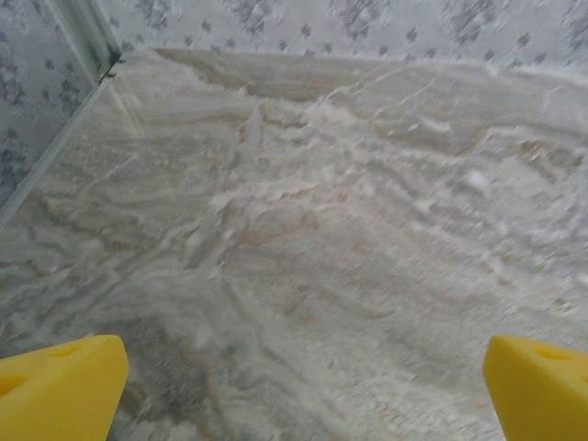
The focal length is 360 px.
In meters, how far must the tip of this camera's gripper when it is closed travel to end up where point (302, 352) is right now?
0.13

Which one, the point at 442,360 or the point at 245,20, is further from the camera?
the point at 245,20

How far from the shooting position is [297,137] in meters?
0.32

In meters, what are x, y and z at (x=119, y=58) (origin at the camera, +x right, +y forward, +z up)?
(-0.216, 0.431, 0.197)

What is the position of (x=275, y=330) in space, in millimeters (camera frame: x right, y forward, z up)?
(-15, 224, -68)

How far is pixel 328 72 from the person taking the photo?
0.38 meters

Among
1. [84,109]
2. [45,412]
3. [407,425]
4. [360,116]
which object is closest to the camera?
[45,412]

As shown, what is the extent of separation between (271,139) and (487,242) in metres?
0.19

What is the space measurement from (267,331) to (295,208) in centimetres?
9.7

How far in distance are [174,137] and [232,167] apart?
0.232ft

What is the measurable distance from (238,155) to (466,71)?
0.26 m

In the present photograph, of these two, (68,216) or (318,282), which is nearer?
(318,282)

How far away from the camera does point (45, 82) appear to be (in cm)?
38.7

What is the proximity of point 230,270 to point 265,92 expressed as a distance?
201 millimetres

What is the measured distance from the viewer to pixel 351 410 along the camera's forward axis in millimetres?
197

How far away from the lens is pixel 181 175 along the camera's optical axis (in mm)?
302

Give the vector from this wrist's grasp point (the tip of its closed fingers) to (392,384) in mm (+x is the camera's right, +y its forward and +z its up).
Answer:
(52, 111, -58)

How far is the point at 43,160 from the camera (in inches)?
12.86

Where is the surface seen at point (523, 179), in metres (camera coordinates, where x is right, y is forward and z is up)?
(0.181, 0.287, 0.033)

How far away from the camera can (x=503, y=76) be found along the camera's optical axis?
1.204 feet

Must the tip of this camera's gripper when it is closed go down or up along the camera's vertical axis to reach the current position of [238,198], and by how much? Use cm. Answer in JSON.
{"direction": "up", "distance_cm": 5.3}

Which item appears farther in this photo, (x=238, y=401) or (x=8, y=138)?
(x=8, y=138)

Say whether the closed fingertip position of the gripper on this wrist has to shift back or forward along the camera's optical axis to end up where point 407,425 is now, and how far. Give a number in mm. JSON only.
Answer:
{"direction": "forward", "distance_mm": 99}

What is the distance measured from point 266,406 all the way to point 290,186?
0.528 ft

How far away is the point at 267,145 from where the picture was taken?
1.046 ft

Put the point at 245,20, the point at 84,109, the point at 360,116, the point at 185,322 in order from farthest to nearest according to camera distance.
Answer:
the point at 245,20
the point at 84,109
the point at 360,116
the point at 185,322

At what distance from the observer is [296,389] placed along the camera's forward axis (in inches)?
8.05
